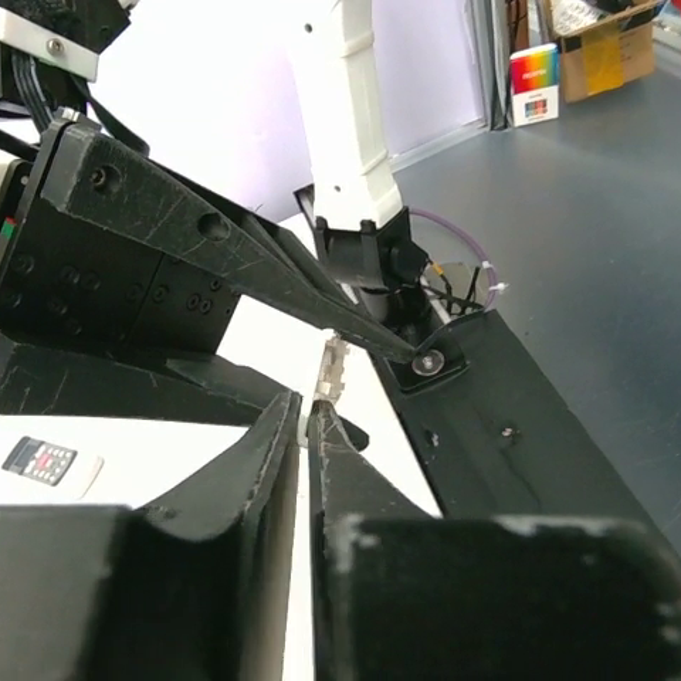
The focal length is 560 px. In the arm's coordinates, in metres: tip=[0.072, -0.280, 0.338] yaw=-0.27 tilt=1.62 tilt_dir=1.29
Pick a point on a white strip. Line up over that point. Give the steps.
White strip: at (10, 29)
Where the gripper would land: (475, 679)
Gap right in the picture ~ -0.083 m
Gap up in the picture ~ 0.124 m
Picture right, in the arm's axes = (cos(yaw), sin(yaw)) = (cos(-0.27), sin(-0.27)) = (0.964, -0.267)
Picture up, in the arm's axes = (-sin(yaw), cos(yaw)) = (0.267, 0.964)
Move = gap right * picture right + gap up * picture up = -0.083 * (0.964, -0.267) + 0.124 * (0.267, 0.964) = (-0.047, 0.142) m
New position = tip + move = (0.072, -0.280) + (-0.047, 0.142) = (0.025, -0.138) m
Distance to move = sqrt((-0.047)**2 + 0.142**2) = 0.150 m
Lined up before moving (within 0.02 m)? 0.150 >= 0.02, so no
